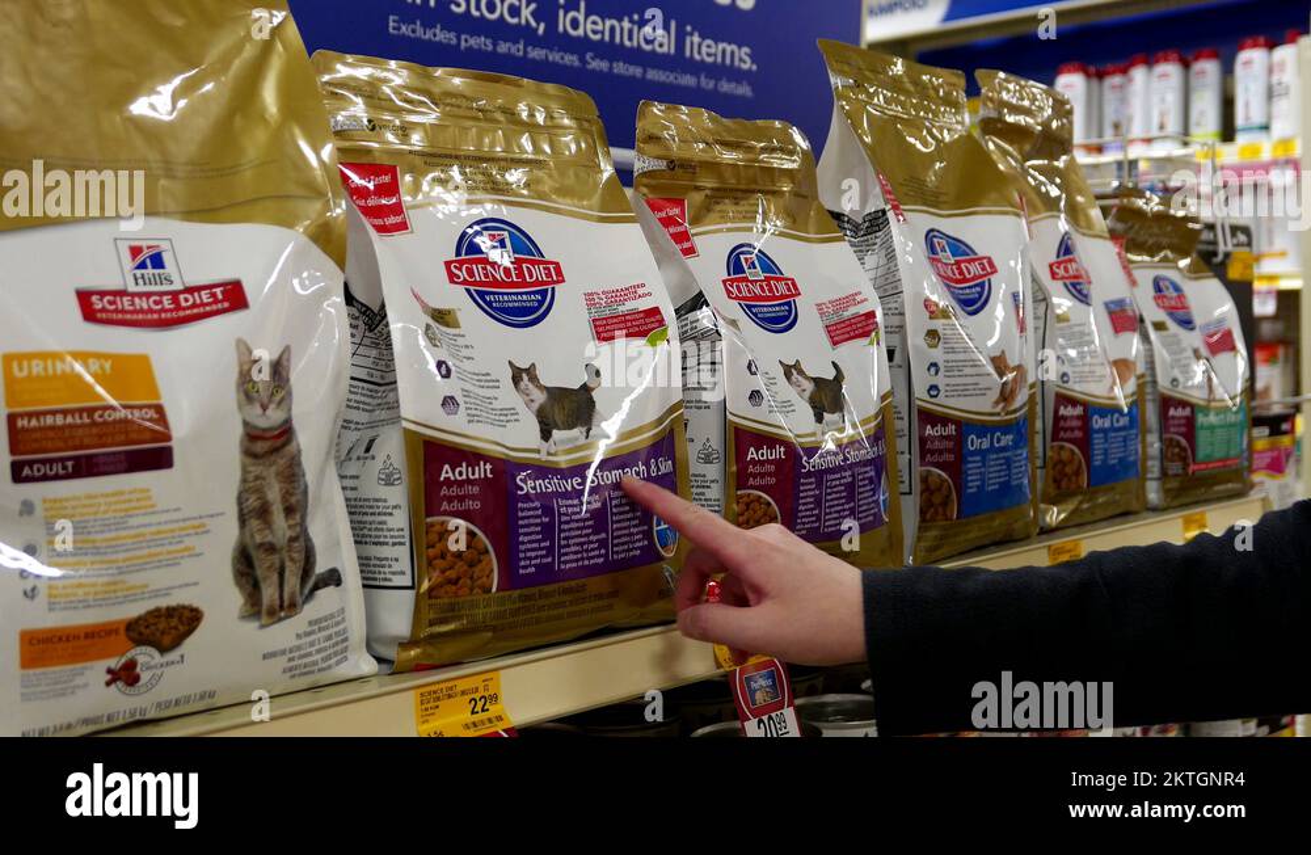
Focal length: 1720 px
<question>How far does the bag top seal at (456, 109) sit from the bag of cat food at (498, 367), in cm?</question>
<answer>Approximately 17.4 centimetres.</answer>
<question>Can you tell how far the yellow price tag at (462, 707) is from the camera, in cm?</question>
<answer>Approximately 97.1 centimetres.</answer>
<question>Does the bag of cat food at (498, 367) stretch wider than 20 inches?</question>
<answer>No.</answer>
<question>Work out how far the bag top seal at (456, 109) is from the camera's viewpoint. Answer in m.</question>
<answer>Approximately 1.071 metres.</answer>
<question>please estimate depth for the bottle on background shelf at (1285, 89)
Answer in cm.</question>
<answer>Approximately 290.1 centimetres.</answer>
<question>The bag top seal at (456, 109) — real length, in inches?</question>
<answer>Approximately 7.0 inches.</answer>
